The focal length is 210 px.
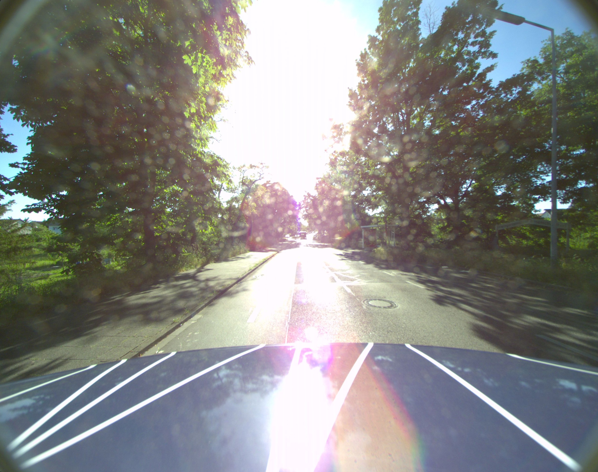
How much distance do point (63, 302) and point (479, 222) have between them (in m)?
26.8

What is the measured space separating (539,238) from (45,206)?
99.9 ft

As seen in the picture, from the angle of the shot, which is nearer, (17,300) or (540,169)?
(17,300)

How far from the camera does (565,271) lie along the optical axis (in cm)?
651

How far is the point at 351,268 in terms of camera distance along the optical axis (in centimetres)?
1059

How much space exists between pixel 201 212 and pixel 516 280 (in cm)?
1340

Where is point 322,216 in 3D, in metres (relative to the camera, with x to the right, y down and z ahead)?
(5.14, -5.11, 49.29)

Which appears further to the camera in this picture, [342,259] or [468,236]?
[468,236]

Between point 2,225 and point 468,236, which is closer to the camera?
point 2,225

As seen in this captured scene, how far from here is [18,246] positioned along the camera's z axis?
8.93m

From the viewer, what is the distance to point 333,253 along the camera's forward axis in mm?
18905

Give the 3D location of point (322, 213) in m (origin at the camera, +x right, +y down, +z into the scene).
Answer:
(4.87, -5.48, 45.93)

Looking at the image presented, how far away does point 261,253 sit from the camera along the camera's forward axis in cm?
1977

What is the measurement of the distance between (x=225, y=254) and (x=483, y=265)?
580 inches

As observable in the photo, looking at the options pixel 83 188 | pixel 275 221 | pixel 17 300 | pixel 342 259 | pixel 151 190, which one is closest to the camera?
pixel 17 300

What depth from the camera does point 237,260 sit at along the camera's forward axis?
13.9 metres

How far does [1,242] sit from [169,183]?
808cm

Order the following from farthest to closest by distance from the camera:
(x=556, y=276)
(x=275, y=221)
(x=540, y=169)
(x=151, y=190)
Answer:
(x=275, y=221) → (x=540, y=169) → (x=151, y=190) → (x=556, y=276)

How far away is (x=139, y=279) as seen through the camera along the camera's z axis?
6.91 m

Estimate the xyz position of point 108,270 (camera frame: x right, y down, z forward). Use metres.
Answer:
(-6.16, 1.04, 6.75)

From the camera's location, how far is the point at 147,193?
29.4ft

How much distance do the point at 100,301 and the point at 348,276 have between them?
7684 millimetres

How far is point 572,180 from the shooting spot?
8854mm
